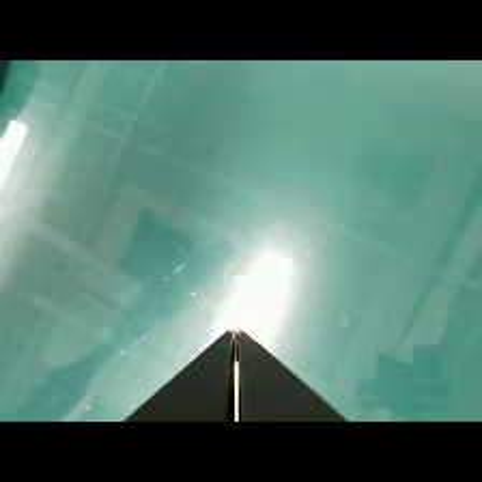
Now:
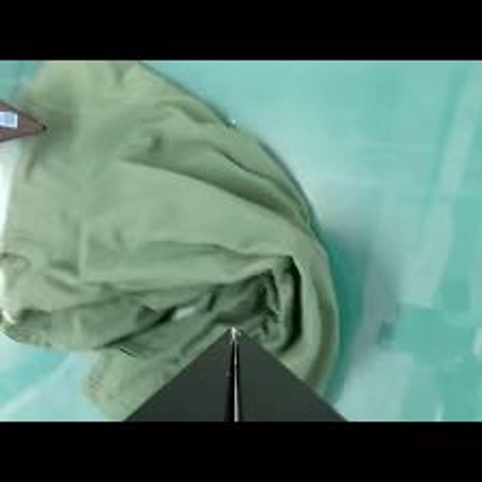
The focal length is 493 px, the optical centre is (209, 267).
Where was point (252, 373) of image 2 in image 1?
on the gripper
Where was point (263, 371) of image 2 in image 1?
on the gripper
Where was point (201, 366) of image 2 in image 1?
on the gripper
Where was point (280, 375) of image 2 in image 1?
on the gripper
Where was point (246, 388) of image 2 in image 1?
on the gripper
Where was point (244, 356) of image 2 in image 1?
on the gripper
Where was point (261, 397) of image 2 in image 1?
on the gripper
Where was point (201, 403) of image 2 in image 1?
on the gripper
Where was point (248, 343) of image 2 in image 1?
on the gripper
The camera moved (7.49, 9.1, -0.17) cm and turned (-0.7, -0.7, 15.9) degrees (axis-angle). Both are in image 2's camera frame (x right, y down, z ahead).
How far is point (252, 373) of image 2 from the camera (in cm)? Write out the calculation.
Same point in image 1: it moves with the camera, so can't triangulate
Depth by eye ≈ 13.0 cm
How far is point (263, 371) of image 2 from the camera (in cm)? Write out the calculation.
Same point in image 1: it moves with the camera, so can't triangulate
Depth by eye ≈ 13.0 cm
